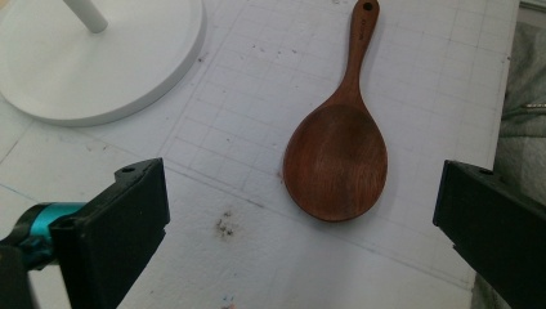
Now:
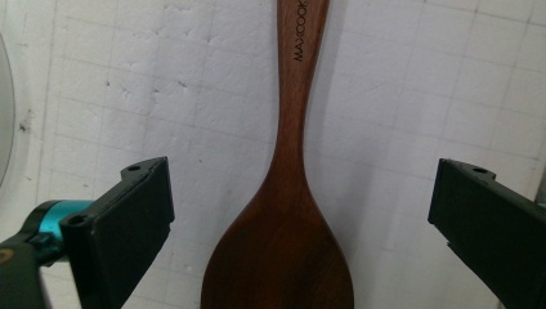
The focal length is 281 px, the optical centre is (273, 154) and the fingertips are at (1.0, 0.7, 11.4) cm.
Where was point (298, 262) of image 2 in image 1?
[351, 136]
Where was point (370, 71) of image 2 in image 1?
[395, 57]
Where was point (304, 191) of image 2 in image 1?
[359, 97]
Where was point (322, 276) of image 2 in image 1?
[366, 147]
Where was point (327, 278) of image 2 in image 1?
[370, 149]
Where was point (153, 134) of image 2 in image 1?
[272, 71]
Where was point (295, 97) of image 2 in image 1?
[357, 54]
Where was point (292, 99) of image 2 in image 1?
[356, 54]
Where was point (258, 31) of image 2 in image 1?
[338, 34]
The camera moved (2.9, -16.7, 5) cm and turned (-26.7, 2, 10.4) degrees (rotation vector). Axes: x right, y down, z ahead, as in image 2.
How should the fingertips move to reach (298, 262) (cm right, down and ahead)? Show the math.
In image 1: (351, 136)
Lens distortion: small
Corrected for the turn = (351, 136) rotated by (26.7, -2, -10.4) degrees = (334, -25)
Parallax in y = -25 - 262 = -287 px
Pixels from centre = -25 - 154 = -179 px
Depth = (focal length × move down - pixels from centre × move ahead) / parallax = (281 × (-16.7) - (-179) × 5) / (-287) = (-4692.7 - (-895)) / (-287) = -3797.7 / (-287) = 13.2 cm
Right of the camera = (x - centre x) × depth / focal length = (298 - 273) × 13.2 / 281 = 1.2 cm
Down from the camera = (y - centre y) × depth / focal length = (262 - 154) × 13.2 / 281 = 5.1 cm
Offset = (right, down, depth) - fingertips = (1.2, 5.1, 13.2) - (1.0, 0.7, 11.4) = (0.2, 4.4, 1.8) cm
Between the fingers? no
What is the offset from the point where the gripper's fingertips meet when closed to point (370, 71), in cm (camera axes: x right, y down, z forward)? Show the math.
In image 1: (395, 57)
Lens distortion: small
Corrected for the turn = (395, 57) rotated by (26.7, -2, -10.4) degrees = (386, -162)
Parallax in y = -162 - 71 = -233 px
Pixels from centre = -162 - 154 = -316 px
Depth = (focal length × move down - pixels from centre × move ahead) / parallax = (281 × (-16.7) - (-316) × 5) / (-233) = (-4692.7 - (-1580)) / (-233) = -3112.7 / (-233) = 13.4 cm
Right of the camera = (x - centre x) × depth / focal length = (370 - 273) × 13.4 / 281 = 4.6 cm
Down from the camera = (y - centre y) × depth / focal length = (71 - 154) × 13.4 / 281 = -4.0 cm
Offset = (right, down, depth) - fingertips = (4.6, -4.0, 13.4) - (1.0, 0.7, 11.4) = (3.6, -4.7, 2.0) cm
Between the fingers? no
